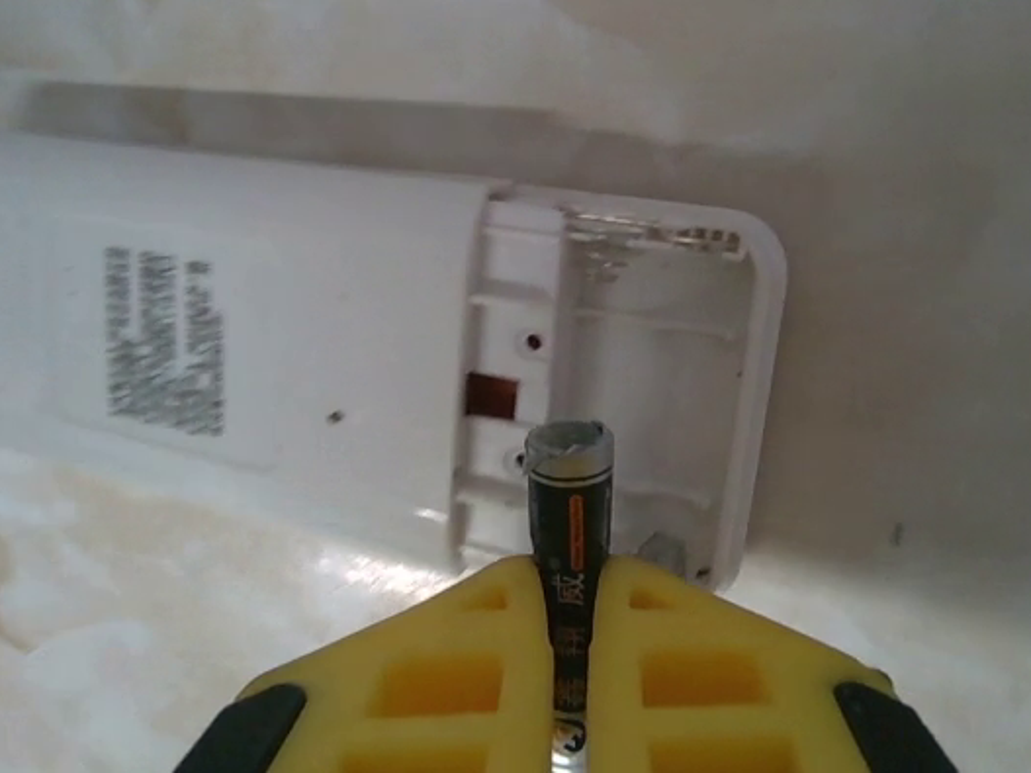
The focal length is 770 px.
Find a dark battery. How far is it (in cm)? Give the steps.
Position in the image: (566, 451)
Opposite edges: (569, 421), (569, 713)
Apparent span = 713 - 421 = 292 px
Physical span ≈ 3.4 cm
Depth = focal length × physical span / apparent span = 770 × 3.4 / 292 = 9.0 cm
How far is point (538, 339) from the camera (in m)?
0.09
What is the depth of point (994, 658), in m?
0.10
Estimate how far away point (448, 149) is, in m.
0.11
